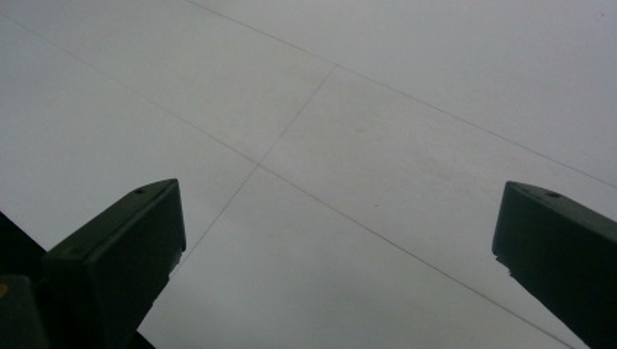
**Question:** Please report the distance between the lens and pixel (582, 58). In mm, please. Answer in JSON.
**Answer:** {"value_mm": 213}

**Question:** What's the depth of pixel (331, 272) in this frame, in mm? Answer in JSON.
**Answer:** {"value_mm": 168}

**Question:** Estimate how far from the lens pixel (189, 287) is. In mm, please. Answer in JSON.
**Answer:** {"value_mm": 170}

**Question:** Does pixel (122, 138) appear deeper in the image than pixel (219, 303)? Answer in JSON.
**Answer:** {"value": true}

**Question:** I'd like to know which is nearer the camera: pixel (274, 332) or pixel (462, 147). Answer in JSON.
**Answer:** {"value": "pixel (274, 332)"}

**Question:** Distance between pixel (462, 147) and pixel (219, 303) please
In mm, please. Answer in JSON.
**Answer:** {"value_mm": 166}

**Question:** Estimate the distance that separates pixel (582, 58) and pixel (122, 138). In mm, please. Answer in JSON.
**Answer:** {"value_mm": 315}

